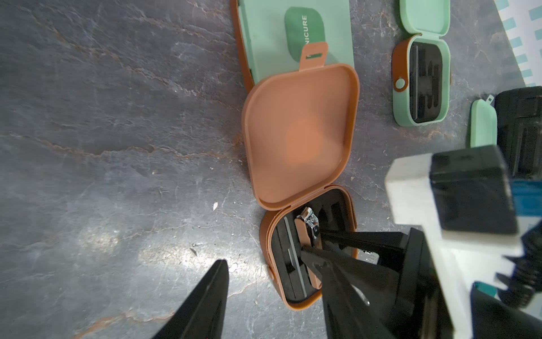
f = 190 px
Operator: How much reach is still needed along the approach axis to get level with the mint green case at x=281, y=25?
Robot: ~11.7 cm.
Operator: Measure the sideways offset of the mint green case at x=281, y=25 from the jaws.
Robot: 0.7 cm right.
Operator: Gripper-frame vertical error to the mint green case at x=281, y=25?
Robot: 11.2 cm up.
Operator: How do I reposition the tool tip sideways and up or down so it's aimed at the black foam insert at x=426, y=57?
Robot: 21.5 cm right, 9.4 cm up.
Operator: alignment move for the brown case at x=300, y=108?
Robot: 2.1 cm right, 5.7 cm up.
